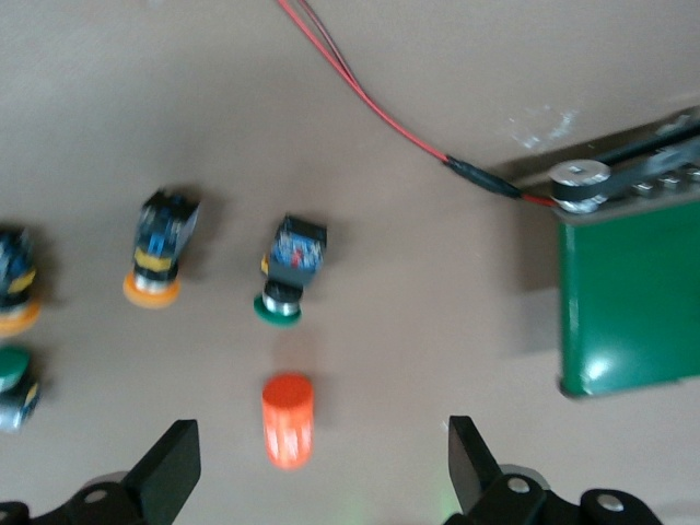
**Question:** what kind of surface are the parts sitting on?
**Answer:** They're on a plain, smooth, light grey-beige surface.

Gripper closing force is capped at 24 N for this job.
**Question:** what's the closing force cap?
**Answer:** 24 N

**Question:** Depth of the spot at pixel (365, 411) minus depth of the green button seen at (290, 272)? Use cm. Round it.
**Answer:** 12

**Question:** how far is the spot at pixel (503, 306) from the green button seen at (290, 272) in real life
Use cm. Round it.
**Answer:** 18

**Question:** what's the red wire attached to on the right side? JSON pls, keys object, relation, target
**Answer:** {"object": "red wire", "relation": "attached to", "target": "metal fitting on top of the green box"}

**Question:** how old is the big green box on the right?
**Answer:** Can't tell its age from a photo.

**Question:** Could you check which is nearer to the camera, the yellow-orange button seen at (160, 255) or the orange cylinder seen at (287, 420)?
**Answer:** yellow-orange button

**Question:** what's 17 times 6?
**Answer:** 17 times 6 is 102.

